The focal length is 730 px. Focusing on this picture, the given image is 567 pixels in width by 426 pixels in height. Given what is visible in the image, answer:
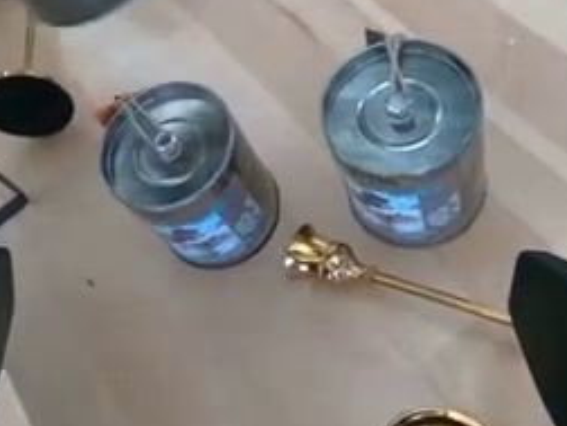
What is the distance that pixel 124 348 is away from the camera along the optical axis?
0.432 metres

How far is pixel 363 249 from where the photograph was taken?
0.423 m

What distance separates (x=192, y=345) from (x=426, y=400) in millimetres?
131

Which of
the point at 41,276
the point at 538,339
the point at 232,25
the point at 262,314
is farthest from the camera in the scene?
the point at 232,25

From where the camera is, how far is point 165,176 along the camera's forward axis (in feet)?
1.218

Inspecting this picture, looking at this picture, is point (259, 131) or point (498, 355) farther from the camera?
point (259, 131)

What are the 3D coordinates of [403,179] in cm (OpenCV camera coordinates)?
(5.4, -1.6, 34.3)

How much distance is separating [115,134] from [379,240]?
0.157 m

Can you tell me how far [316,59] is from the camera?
0.481 m

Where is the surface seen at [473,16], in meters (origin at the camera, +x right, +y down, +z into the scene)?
(0.118, -0.123, 0.465)

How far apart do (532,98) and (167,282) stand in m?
0.239

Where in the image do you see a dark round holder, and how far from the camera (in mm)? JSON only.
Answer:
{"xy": [25, 107], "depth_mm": 475}

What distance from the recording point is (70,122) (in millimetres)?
509

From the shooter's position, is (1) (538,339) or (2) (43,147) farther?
(2) (43,147)

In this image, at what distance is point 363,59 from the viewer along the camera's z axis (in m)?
0.369

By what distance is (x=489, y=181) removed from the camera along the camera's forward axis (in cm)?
42.1

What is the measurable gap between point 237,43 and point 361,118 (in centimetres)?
17.5

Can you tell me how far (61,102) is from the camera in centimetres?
48.2
